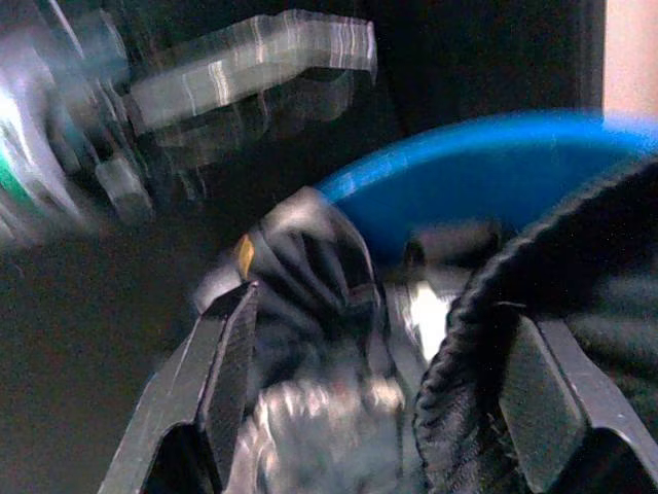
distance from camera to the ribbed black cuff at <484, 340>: 9.6 cm.
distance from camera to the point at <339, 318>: 26.8 cm.
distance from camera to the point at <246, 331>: 9.5 cm.
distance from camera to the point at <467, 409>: 10.3 cm.
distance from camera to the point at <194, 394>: 7.0 cm.
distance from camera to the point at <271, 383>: 24.4 cm.
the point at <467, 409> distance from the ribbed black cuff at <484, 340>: 2.0 cm.
